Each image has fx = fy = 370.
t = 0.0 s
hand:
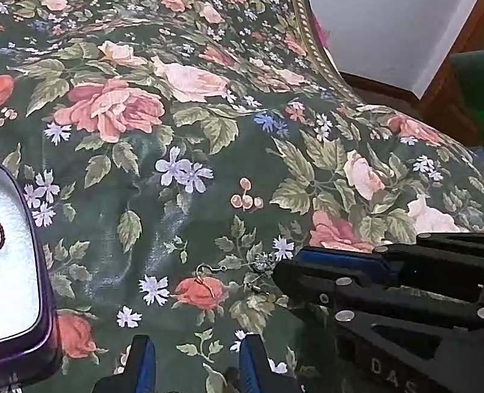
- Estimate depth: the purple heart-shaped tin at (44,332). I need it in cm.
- 9.9 cm from the camera.
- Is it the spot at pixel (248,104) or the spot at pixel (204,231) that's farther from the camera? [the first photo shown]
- Farther: the spot at pixel (248,104)
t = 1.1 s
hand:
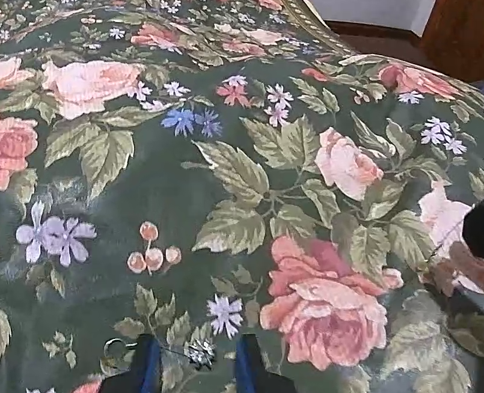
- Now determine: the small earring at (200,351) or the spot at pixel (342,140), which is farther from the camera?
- The spot at pixel (342,140), it's more distant.
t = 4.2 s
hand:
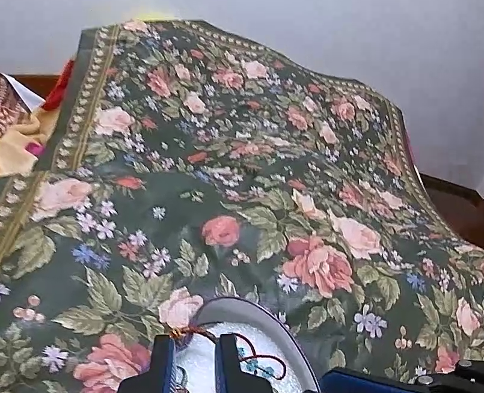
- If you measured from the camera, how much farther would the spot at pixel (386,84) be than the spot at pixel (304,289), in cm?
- The spot at pixel (386,84) is farther by 139.5 cm.
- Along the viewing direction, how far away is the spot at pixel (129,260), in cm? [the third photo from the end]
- The camera is 16.0 cm from the spot at pixel (129,260).
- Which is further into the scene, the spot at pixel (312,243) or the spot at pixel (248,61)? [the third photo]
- The spot at pixel (248,61) is further.
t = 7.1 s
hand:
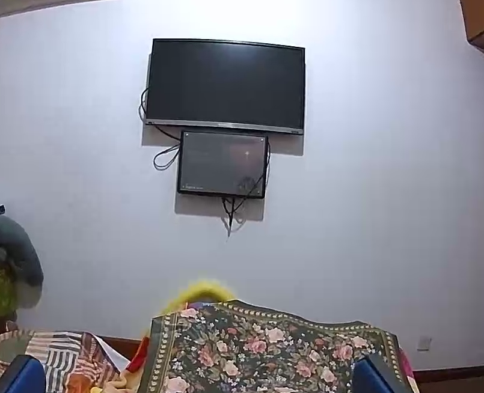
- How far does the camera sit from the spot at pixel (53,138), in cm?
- Roughly 168.9 cm from the viewpoint.
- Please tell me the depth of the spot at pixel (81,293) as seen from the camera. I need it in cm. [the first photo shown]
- Somewhere near 14.2 cm.
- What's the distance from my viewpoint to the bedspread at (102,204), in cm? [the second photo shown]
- Depth: 12.5 cm.
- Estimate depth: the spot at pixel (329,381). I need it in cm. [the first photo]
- 14.8 cm or so.
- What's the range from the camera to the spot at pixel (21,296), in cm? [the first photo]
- About 10.3 cm from the camera.
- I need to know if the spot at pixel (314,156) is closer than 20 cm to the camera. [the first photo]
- no
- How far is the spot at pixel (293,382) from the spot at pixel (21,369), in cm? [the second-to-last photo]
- That's roughly 15.0 cm.
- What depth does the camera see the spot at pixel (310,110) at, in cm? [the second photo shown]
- Looks like 17.9 cm.
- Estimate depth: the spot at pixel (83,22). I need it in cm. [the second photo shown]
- The depth is 28.4 cm.
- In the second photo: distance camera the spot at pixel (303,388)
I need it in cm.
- Maybe 11.6 cm.
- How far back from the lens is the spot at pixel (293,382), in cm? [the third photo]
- The spot at pixel (293,382) sits about 18.4 cm away.
